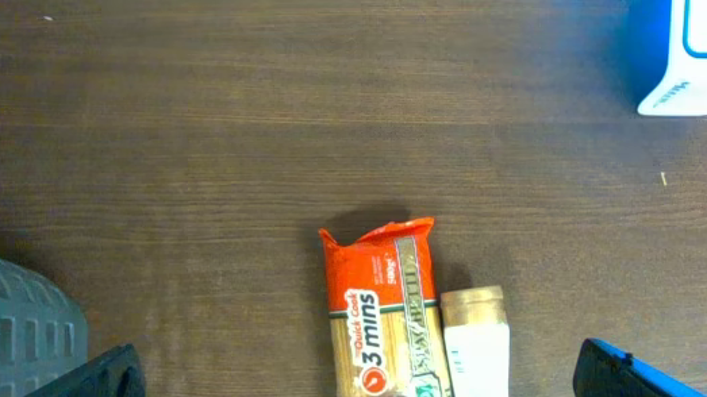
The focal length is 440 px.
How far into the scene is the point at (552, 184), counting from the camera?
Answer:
About 398 mm from the camera.
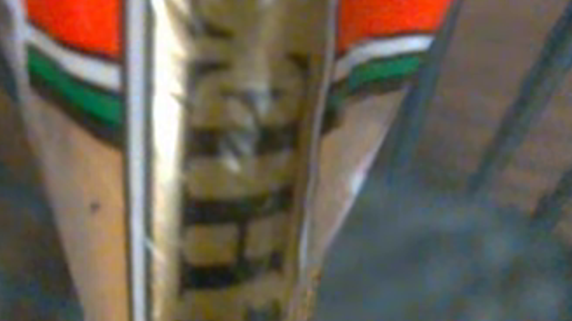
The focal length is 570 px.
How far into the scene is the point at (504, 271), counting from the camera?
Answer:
About 262 mm from the camera.
